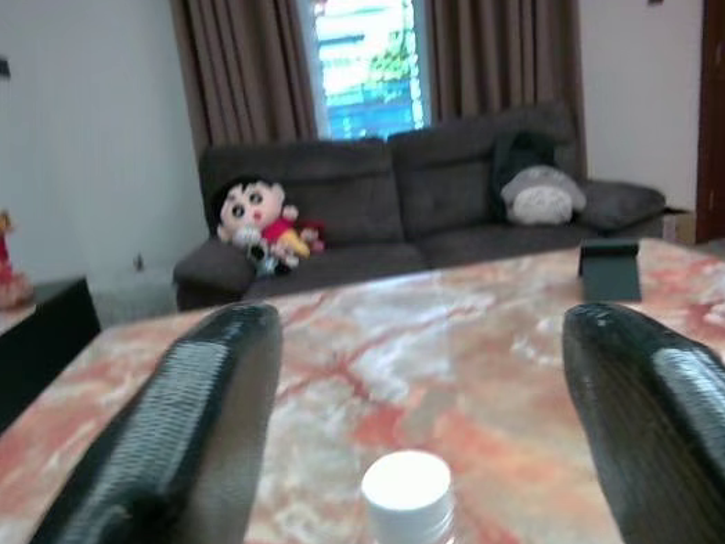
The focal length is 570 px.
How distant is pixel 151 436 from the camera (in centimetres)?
6.0

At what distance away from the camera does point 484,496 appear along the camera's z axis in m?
0.366

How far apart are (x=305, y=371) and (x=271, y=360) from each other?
50.7cm

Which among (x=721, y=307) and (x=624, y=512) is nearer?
(x=624, y=512)

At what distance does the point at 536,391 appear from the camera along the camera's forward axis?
0.486 metres

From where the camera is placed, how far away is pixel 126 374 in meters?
0.664

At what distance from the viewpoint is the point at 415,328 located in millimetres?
666

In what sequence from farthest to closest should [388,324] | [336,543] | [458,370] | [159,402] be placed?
1. [388,324]
2. [458,370]
3. [336,543]
4. [159,402]

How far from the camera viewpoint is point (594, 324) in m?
0.089

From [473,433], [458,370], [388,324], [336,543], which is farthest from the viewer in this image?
[388,324]

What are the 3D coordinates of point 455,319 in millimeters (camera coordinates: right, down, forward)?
(113, 56, 679)

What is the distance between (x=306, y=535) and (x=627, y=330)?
326 millimetres

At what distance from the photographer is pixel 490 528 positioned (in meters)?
0.338

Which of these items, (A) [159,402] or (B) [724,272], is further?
(B) [724,272]

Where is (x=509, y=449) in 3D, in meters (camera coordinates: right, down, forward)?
(0.109, 0.131, 0.412)

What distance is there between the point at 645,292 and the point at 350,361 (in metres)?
0.371

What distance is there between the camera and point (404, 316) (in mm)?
717

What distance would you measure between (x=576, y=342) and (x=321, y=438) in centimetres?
39.6

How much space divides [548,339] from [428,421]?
0.625 feet

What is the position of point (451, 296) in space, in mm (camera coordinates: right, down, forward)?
(122, 33, 765)

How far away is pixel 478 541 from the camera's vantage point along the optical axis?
0.330 meters

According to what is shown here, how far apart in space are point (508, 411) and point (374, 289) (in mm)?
404

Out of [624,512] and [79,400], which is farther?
[79,400]
